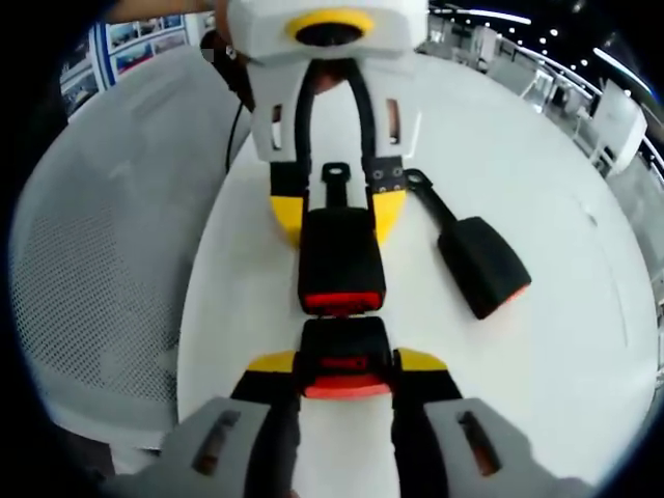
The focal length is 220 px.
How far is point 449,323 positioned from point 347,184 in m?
0.148

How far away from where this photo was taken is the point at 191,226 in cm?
19.6

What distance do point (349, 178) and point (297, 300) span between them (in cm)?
12.5

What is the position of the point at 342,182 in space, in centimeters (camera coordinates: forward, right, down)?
(19.6, 0.3, -6.6)

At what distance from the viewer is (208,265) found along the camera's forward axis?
0.518 feet

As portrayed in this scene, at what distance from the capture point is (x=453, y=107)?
1.106ft

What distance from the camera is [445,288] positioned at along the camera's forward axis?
0.475 feet

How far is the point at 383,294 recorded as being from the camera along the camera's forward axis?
0.387ft

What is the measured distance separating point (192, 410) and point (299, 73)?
0.715ft

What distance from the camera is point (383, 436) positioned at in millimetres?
96

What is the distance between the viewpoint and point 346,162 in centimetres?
21.7

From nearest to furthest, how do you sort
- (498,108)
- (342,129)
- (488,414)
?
(488,414)
(342,129)
(498,108)

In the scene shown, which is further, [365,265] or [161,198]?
[161,198]

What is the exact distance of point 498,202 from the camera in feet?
0.628

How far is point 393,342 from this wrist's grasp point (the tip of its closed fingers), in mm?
31

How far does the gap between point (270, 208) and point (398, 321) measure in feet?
0.463

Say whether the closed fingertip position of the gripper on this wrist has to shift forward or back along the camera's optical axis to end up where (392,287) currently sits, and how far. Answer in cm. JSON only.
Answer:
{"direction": "forward", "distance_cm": 2.1}

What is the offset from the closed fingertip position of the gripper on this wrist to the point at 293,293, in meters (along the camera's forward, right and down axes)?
(0.021, -0.035, -0.035)

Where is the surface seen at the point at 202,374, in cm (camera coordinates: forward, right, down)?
(11.4, -9.4, 8.3)

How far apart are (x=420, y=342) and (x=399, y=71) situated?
0.159 metres

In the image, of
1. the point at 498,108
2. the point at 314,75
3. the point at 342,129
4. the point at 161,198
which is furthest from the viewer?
the point at 498,108

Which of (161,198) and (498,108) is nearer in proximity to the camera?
(161,198)

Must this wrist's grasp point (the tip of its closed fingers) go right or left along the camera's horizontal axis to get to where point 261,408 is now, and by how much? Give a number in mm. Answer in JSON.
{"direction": "left", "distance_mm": 29}

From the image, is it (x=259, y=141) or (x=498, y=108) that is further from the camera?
(x=498, y=108)

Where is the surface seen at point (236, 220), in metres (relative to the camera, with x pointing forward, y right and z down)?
(0.180, -0.092, -0.030)

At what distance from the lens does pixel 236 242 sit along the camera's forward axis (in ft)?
0.553

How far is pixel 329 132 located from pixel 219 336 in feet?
0.851
